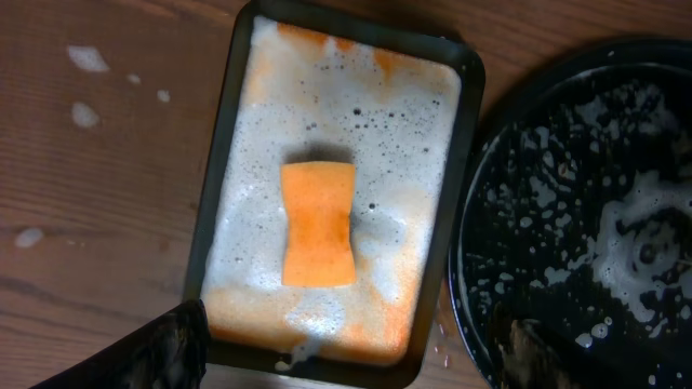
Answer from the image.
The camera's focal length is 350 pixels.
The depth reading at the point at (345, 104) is 28 centimeters.
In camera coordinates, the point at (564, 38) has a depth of 30 centimeters.
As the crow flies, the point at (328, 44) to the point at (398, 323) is 24 centimeters.
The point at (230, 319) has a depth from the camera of 28 centimeters.
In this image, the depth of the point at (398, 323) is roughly 30 centimeters.
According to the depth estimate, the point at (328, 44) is 28 centimeters from the camera.
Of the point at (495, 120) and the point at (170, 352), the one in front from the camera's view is the point at (170, 352).
